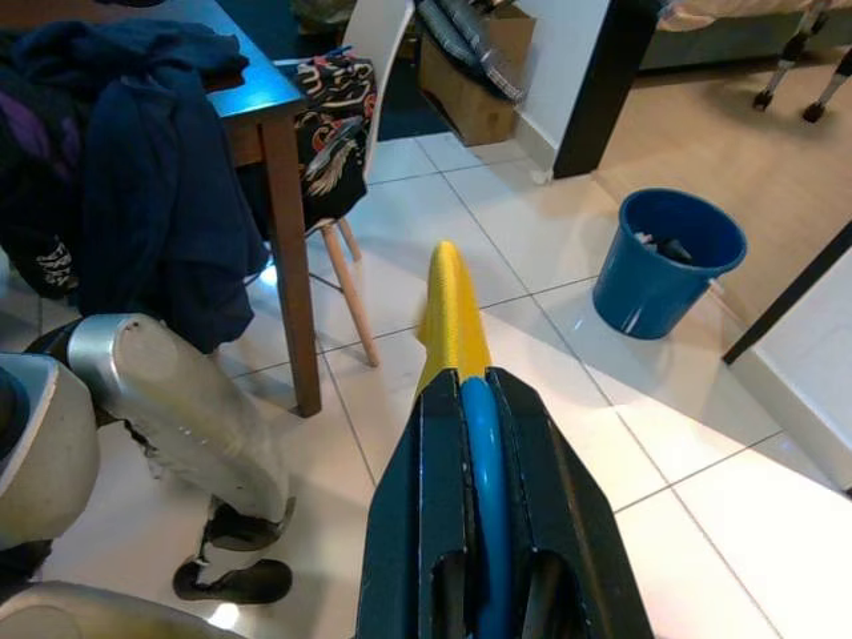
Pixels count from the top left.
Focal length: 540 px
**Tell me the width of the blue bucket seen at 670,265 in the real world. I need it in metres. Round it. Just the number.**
0.36

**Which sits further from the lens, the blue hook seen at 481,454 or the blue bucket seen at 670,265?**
blue bucket

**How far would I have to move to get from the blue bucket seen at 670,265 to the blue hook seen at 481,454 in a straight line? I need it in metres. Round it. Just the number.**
1.17

